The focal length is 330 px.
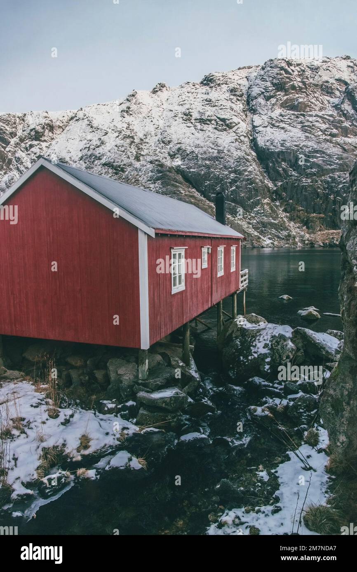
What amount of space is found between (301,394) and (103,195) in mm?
9433

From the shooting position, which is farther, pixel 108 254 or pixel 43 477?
pixel 108 254

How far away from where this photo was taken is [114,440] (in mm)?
9383

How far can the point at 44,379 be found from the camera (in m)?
11.6

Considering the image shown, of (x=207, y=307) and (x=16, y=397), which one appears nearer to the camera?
(x=16, y=397)

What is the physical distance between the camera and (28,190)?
37.2 ft

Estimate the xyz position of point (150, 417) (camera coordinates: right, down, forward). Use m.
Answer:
(-0.89, 4.14, 10.37)

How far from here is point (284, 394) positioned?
12297mm

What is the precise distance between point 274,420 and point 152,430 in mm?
3985

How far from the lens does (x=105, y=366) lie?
1195cm

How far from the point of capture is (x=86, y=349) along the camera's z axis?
12781mm

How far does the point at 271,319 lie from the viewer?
26453 millimetres

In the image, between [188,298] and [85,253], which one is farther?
[188,298]

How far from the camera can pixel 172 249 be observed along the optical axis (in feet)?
40.2

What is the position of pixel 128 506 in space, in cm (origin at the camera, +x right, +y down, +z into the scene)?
(-112, 498, 742)

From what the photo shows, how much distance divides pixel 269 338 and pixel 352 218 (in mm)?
8752

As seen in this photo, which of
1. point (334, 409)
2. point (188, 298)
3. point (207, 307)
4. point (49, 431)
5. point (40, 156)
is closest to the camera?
point (334, 409)

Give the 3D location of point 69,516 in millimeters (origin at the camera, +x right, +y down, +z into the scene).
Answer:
(-2329, 4936, 7031)

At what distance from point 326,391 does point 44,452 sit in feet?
23.6

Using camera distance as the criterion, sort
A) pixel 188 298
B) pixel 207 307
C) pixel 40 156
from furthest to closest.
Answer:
pixel 207 307
pixel 188 298
pixel 40 156

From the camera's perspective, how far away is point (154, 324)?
10930mm

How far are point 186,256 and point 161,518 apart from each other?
9209 millimetres

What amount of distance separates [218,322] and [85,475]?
559 inches
